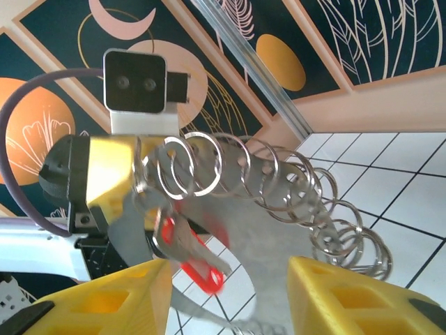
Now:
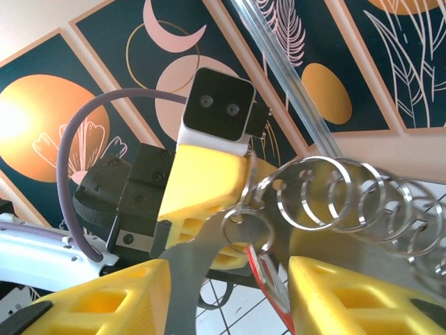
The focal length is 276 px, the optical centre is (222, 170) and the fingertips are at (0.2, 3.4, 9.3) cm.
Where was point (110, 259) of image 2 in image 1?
[79, 234]
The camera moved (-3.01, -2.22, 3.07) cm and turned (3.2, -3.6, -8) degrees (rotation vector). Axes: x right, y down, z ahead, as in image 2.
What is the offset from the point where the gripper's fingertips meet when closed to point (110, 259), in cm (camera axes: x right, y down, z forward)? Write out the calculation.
Same point in image 1: (79, 234)
Lens distortion: small
Without the rotation = (79, 234) rotated by (-3.2, 3.6, 8) degrees = (90, 229)
Parallax in y = 229 − 259 = -30 px
Pixels from centre = 229 − 170 = 59 px
Depth = (focal length × move down − pixels from centre × move ahead) ÷ parallax = (276 × (-2.22) − 59 × 3.07) ÷ (-30) = (-612.72 − 181.13) ÷ (-30) = -793.85 ÷ (-30) = 26.5 cm
Right of the camera ≈ -10.9 cm
Down from the camera ≈ 8.6 cm
From the fingertips = (right, down, depth) − fingertips = (-10.9, 8.6, 26.5) − (0.2, 3.4, 9.3) = (-11.1, 5.2, 17.2) cm
Is that point where the fingertips would close? no
